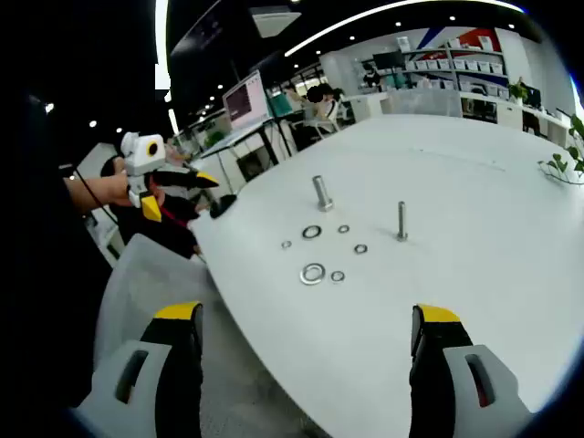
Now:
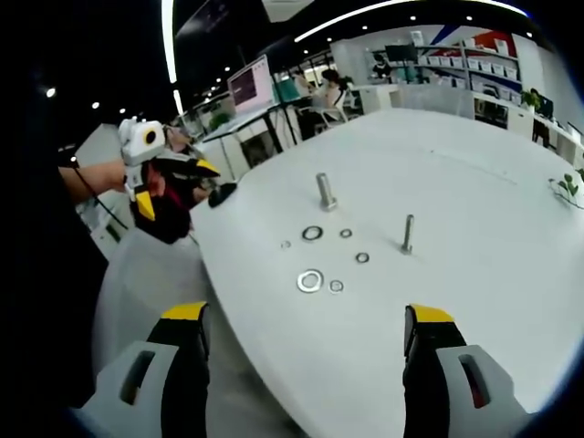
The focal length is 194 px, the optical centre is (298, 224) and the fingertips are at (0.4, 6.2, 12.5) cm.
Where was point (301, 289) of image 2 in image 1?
[303, 282]
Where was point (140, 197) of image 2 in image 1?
[146, 201]
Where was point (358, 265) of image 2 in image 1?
[357, 255]
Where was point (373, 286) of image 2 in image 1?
[373, 273]
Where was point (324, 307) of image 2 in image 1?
[326, 297]
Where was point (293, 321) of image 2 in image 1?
[297, 313]
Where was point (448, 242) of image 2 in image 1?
[443, 227]
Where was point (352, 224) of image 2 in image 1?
[349, 221]
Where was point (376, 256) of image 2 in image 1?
[374, 247]
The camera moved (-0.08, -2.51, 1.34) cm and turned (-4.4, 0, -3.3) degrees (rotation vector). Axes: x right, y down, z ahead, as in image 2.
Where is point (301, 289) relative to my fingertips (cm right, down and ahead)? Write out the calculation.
In image 1: (303, 282)
Lens distortion: small
Without the rotation = (303, 282) rotated by (4.4, 0, 3.3) degrees = (300, 266)
Disparity in y = 266 - 289 = -23 px
Pixels from centre = 266 - 224 = 42 px
Depth = (focal length * move down - pixels from centre * move ahead) / disparity = (194 * (-2.51) - 42 * 1.34) / (-23) = (-486.94 - 56.28) / (-23) = -543.22 / (-23) = 23.6 cm
Right of the camera ~ 0.4 cm
Down from the camera ~ 8.3 cm
Offset = (right, down, depth) - fingertips = (0.4, 8.3, 23.6) - (0.4, 6.2, 12.5) = (0.0, 2.1, 11.1) cm
Between the fingers? no
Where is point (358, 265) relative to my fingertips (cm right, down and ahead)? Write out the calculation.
In image 1: (357, 255)
Lens distortion: small
Without the rotation = (357, 255) rotated by (4.4, 0, 3.3) degrees = (355, 243)
Disparity in y = 243 - 265 = -22 px
Pixels from centre = 243 - 224 = 19 px
Depth = (focal length * move down - pixels from centre * move ahead) / disparity = (194 * (-2.51) - 19 * 1.34) / (-22) = (-486.94 - 25.46) / (-22) = -512.4 / (-22) = 23.3 cm
Right of the camera ~ 7.5 cm
Down from the camera ~ 5.2 cm
Offset = (right, down, depth) - fingertips = (7.5, 5.2, 23.3) - (0.4, 6.2, 12.5) = (7.1, -1.0, 10.8) cm
Between the fingers? no
